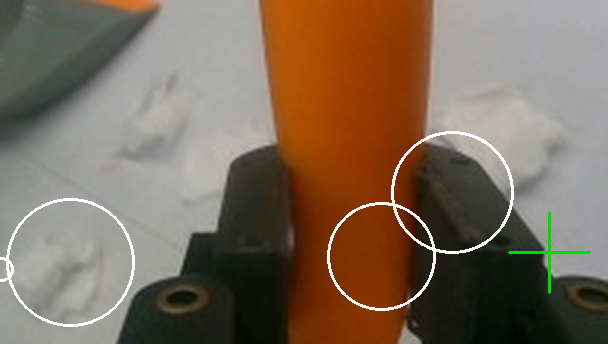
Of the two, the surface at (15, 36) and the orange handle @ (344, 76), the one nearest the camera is the orange handle @ (344, 76).
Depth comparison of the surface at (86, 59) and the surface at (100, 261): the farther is the surface at (86, 59).
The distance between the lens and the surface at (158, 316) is 68 mm.
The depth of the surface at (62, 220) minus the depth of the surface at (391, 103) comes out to 278 mm.
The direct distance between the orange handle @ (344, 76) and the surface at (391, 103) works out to 8 mm.
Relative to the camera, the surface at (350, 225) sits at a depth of 95 mm.
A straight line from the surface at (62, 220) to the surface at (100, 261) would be 52 mm long.
